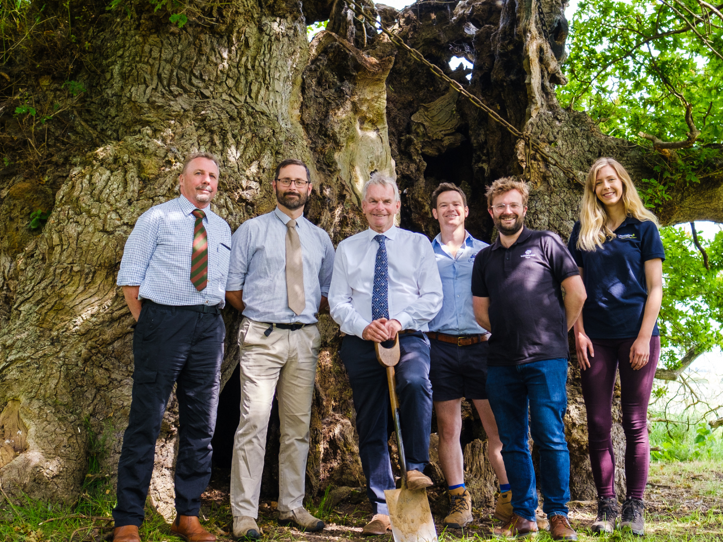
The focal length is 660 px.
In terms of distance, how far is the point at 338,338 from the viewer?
5168 millimetres

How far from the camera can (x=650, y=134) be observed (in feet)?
25.0

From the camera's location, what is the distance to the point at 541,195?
6.24 meters

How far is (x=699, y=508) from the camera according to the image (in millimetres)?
4951

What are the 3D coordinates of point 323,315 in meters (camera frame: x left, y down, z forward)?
(0.29, 0.35, 5.14)

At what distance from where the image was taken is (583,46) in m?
8.97

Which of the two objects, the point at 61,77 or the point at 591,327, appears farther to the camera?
the point at 61,77

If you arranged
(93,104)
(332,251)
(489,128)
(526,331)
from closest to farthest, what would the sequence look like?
(526,331) < (332,251) < (93,104) < (489,128)

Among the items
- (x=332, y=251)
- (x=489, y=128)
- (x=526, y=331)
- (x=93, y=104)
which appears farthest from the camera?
(x=489, y=128)

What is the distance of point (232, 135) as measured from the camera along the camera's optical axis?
5038 mm

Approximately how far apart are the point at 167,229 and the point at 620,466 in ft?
13.6

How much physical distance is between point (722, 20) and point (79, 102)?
16.7ft

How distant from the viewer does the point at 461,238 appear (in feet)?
15.1

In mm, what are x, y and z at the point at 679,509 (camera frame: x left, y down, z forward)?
(-2399, 1793, 4951)

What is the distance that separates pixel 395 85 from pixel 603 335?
14.7 feet

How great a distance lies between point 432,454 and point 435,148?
136 inches

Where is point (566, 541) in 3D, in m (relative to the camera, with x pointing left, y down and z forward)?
(-1.10, 1.45, 3.54)

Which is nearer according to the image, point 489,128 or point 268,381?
point 268,381

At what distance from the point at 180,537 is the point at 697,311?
8.93 m

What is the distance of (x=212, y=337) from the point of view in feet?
12.8

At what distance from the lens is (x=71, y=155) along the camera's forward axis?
5257 millimetres

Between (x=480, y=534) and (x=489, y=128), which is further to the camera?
(x=489, y=128)

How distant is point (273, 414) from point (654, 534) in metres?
2.85
